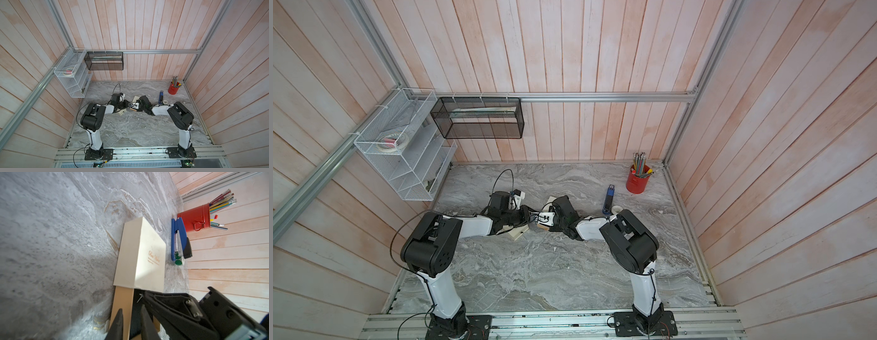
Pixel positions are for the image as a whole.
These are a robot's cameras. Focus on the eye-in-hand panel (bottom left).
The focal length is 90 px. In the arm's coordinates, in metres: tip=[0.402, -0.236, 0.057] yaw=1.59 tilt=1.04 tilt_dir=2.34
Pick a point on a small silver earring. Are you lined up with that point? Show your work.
Small silver earring: pixel (141, 296)
Going straight down, the gripper lands at: (124, 308)
Gap right in the picture ≈ 0.042 m
Gap up in the picture ≈ 0.004 m
Picture right, in the arm's axes = (cos(yaw), sin(yaw)) = (cos(1.59), sin(1.59)) = (-0.019, 1.000)
Picture up, in the arm's axes = (-sin(yaw), cos(yaw)) = (-1.000, -0.019)
Move = gap right × picture right + gap up × picture up = 0.042 × (-0.019, 1.000) + 0.004 × (-1.000, -0.019) = (-0.005, 0.042) m
Target = tip + move = (0.402, -0.236) + (-0.005, 0.042) = (0.397, -0.194) m
Distance to move = √((-0.005)² + 0.042²) = 0.042 m
Lined up (within 0.02 m)? 0.042 ≥ 0.02, so no
